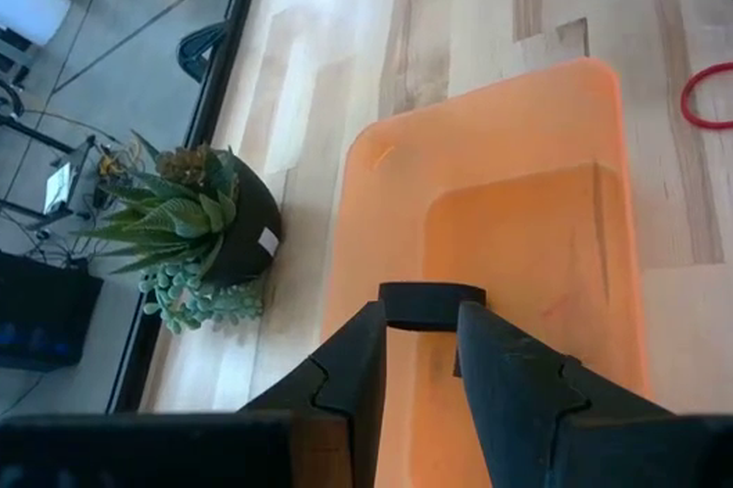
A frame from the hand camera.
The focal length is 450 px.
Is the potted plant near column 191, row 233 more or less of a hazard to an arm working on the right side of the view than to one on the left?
less
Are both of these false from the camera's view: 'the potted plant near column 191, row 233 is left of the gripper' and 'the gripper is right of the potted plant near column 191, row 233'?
no
